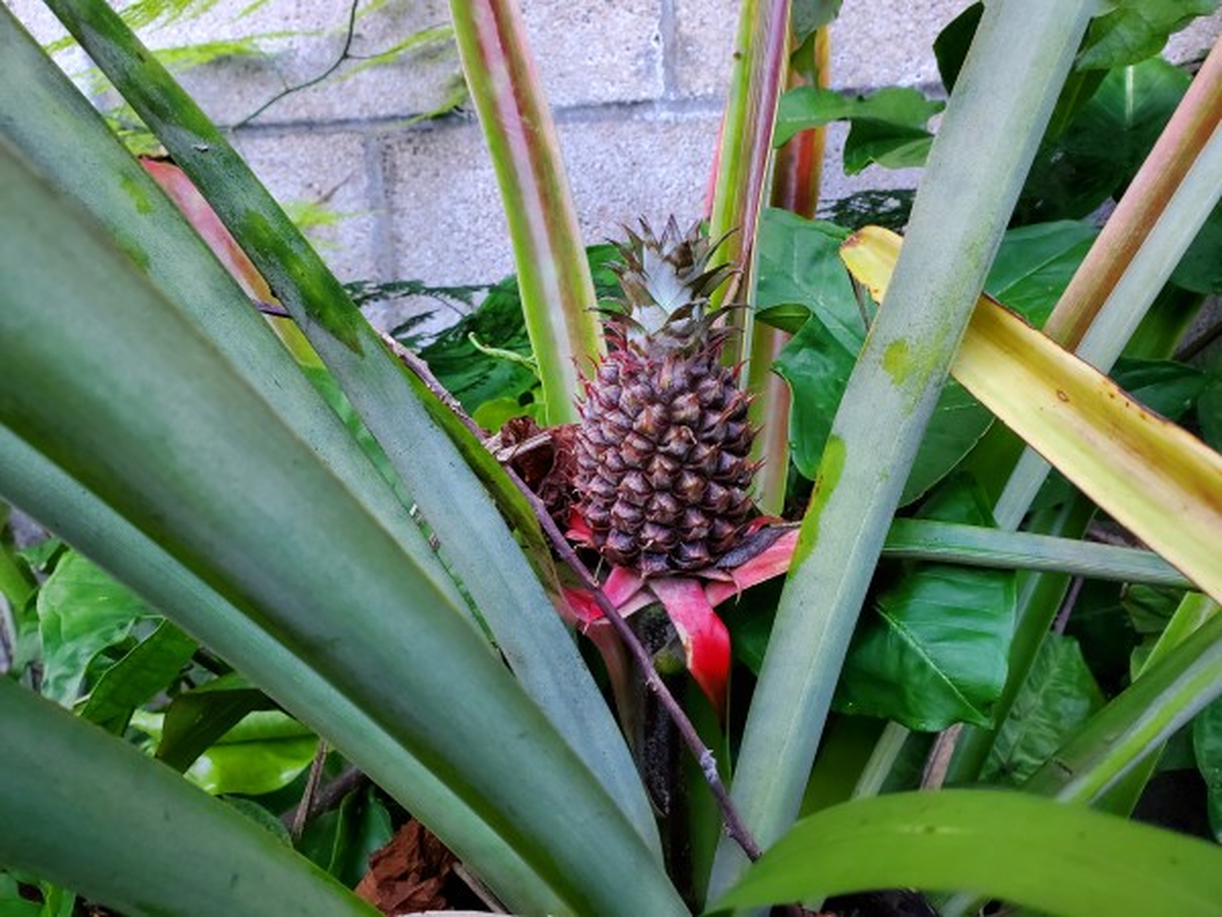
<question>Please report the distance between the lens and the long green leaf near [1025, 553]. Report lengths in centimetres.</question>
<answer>69</answer>
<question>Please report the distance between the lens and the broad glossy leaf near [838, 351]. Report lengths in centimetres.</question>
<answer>81</answer>
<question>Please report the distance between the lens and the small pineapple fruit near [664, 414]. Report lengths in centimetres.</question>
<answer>74</answer>
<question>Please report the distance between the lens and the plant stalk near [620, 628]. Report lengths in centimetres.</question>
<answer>68</answer>
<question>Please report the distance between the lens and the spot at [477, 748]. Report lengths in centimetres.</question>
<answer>50</answer>
